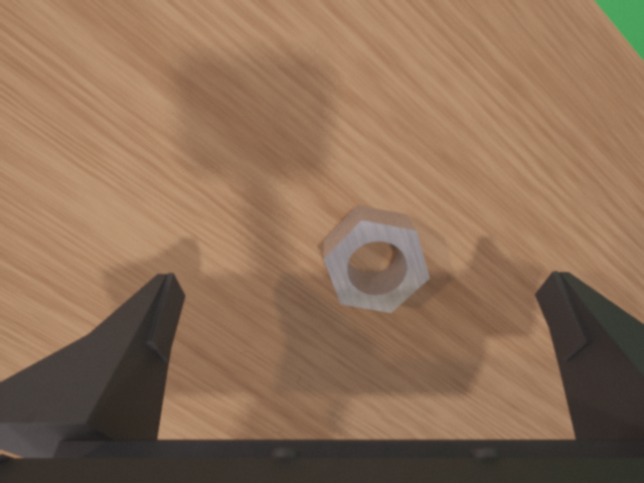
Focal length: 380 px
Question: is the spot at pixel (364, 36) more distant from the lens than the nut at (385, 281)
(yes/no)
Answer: no

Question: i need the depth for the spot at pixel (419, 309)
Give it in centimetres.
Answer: Close to 15.6 centimetres.

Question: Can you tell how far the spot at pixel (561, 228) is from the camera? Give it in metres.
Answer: 0.141 metres or so.

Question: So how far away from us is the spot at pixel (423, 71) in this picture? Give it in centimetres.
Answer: Its depth is about 12.2 centimetres.

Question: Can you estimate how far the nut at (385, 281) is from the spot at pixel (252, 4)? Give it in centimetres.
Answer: It's about 10.0 centimetres.

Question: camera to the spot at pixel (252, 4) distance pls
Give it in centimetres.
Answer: About 11.5 centimetres from the camera.

